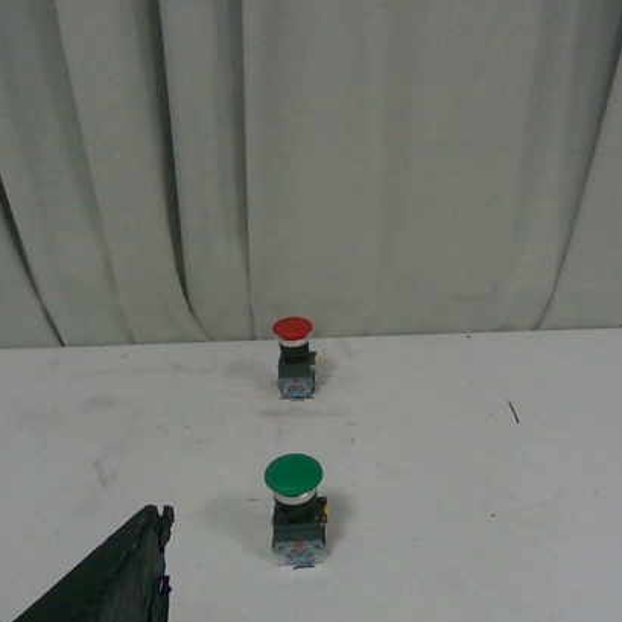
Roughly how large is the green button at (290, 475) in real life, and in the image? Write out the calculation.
Actual size ≈ 3.7 cm
Edge pixels: (265, 475), (321, 475)
Apparent size = 321 − 265 = 56 px
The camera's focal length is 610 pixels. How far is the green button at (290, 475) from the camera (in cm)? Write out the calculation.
Distance from the camera = focal length × actual size / apparent size = 610 × 3.7 / 56 = 40.3 cm
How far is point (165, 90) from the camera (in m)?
0.546
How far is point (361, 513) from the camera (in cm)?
46.7
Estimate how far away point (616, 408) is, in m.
0.581
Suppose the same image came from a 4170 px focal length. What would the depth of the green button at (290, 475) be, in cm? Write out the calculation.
Distance from the camera = focal length × actual size / apparent size = 4170 × 3.7 / 56 = 275.5 cm
